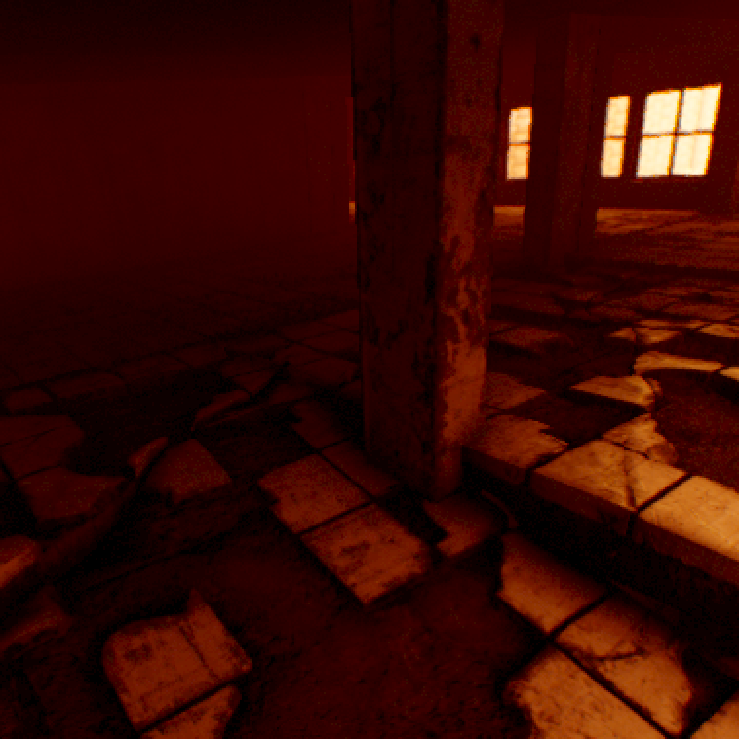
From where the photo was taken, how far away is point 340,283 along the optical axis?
25.2 ft

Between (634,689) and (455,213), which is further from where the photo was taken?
(455,213)

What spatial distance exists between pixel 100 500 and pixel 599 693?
8.04 ft

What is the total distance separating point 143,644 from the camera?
246cm

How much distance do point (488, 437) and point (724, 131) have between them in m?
9.72

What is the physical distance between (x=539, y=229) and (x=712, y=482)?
18.9 ft

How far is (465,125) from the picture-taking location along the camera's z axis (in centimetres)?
301

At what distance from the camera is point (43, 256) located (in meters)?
8.79

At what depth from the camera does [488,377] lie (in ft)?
15.1

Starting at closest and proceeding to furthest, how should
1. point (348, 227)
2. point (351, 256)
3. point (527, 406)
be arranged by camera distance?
point (527, 406)
point (351, 256)
point (348, 227)

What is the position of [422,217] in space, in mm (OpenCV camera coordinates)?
(222, -714, 3107)

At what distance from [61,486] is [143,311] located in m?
4.02

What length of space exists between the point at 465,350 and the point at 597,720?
5.77ft

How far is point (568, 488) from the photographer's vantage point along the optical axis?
3.11 meters

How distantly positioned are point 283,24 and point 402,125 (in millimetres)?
3900

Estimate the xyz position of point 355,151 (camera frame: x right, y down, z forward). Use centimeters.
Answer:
(-10, -112, 334)

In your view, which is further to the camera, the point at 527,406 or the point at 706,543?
the point at 527,406

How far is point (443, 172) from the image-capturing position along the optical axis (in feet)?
9.81

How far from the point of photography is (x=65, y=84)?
28.0ft

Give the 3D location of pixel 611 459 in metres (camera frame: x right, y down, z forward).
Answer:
(1.18, 0.46, 3.33)

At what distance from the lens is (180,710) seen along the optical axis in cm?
223

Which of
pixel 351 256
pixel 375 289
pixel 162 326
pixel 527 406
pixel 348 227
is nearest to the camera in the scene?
pixel 375 289
